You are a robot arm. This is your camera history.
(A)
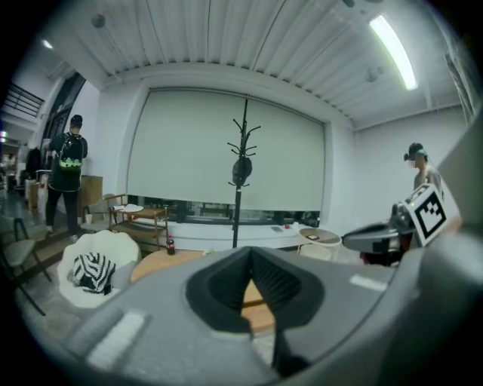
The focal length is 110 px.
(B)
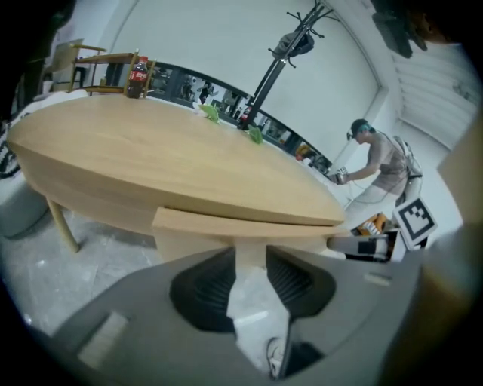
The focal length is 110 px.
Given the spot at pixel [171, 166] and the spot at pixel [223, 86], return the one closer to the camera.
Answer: spot at pixel [171, 166]
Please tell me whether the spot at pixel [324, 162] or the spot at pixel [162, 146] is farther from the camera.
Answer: spot at pixel [324, 162]
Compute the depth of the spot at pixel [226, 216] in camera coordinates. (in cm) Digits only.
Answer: 8
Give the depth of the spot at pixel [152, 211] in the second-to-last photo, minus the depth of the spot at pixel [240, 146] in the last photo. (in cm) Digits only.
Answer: 75
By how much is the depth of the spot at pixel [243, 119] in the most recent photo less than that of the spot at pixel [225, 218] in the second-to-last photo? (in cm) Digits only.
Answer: 82
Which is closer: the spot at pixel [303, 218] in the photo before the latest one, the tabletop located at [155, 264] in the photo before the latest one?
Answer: tabletop located at [155, 264] in the photo before the latest one
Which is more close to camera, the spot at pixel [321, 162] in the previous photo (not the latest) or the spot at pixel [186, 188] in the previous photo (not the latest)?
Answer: spot at pixel [186, 188] in the previous photo (not the latest)
